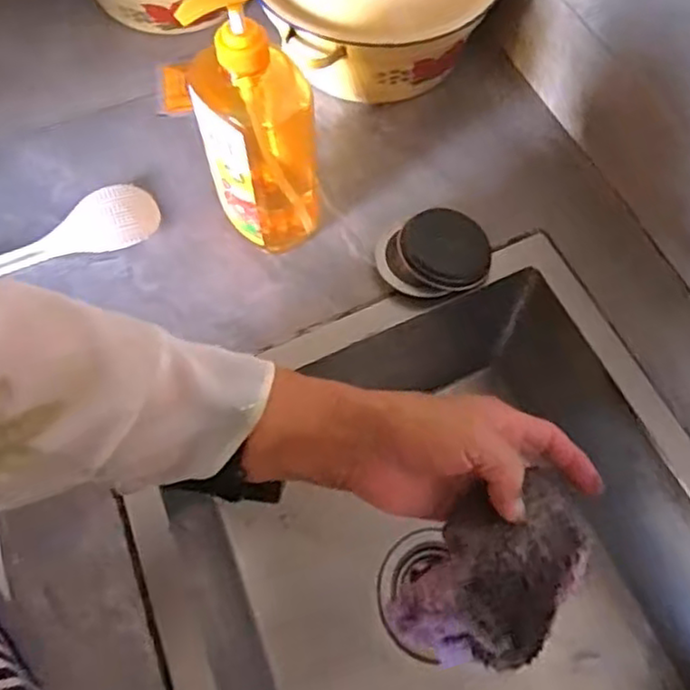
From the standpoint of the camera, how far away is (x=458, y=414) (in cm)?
36.4

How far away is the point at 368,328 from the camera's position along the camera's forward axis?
0.586 m

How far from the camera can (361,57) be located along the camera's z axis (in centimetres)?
57.7

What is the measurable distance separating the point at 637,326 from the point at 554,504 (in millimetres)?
272

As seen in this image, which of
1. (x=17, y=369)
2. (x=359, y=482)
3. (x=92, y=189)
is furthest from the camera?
(x=92, y=189)

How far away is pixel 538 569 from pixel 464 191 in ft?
1.207

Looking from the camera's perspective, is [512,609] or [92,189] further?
[92,189]

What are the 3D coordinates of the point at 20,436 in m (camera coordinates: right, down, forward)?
(-0.147, 0.036, 0.332)

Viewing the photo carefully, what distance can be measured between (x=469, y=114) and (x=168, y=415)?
493mm

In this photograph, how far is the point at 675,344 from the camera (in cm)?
57.4

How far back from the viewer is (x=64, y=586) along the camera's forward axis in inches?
20.12

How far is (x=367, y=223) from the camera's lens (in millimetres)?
629

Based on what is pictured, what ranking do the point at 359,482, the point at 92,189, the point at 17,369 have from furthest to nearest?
the point at 92,189
the point at 359,482
the point at 17,369

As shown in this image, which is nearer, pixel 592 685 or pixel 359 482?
pixel 359 482

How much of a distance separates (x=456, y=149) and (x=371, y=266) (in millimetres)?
167

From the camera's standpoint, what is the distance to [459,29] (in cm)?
55.5

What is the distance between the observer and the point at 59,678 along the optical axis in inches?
19.38

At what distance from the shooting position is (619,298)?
0.593 m

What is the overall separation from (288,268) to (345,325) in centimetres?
7.6

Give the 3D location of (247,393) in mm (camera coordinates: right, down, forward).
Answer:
(-48, 20, 355)

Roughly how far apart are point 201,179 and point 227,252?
0.087 metres

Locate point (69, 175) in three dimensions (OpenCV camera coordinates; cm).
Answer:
(-26.0, -16.5, 63.2)

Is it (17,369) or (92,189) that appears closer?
(17,369)
